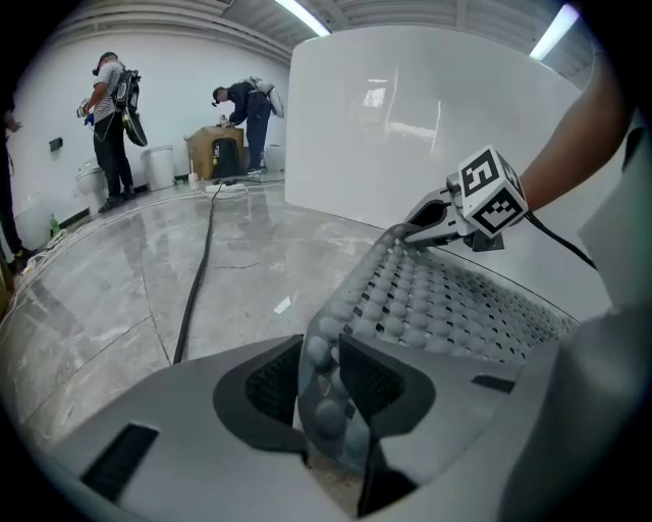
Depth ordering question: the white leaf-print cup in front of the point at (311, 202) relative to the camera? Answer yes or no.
I can't answer that: there isn't a white leaf-print cup in the photo.

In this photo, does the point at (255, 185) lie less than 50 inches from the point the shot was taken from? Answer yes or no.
yes

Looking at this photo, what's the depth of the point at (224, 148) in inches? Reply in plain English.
Close to 57.3 inches.

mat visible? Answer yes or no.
yes

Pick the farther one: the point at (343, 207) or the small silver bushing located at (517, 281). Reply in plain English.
I don't see the small silver bushing anywhere in the frame.

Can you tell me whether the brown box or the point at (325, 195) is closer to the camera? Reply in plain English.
Pretty sure it's the point at (325, 195).

